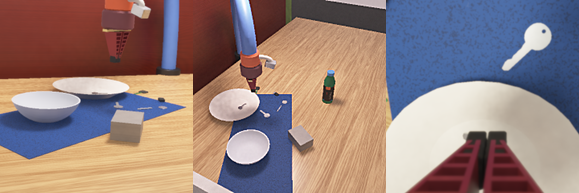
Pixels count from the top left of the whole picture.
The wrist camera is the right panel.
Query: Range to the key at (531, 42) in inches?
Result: It's about 8.4 inches away.
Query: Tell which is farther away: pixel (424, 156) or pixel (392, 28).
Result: The more distant is pixel (424, 156).
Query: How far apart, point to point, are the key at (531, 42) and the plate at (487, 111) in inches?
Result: Close to 3.1 inches.
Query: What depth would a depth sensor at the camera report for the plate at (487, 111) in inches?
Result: That's 9.2 inches.
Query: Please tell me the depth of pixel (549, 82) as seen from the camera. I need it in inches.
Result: Depth: 8.9 inches.
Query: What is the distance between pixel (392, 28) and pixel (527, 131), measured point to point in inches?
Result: Somewhere around 6.4 inches.
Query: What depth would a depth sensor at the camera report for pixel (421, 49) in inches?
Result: It's about 9.0 inches away.
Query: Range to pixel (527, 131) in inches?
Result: It's 9.4 inches away.
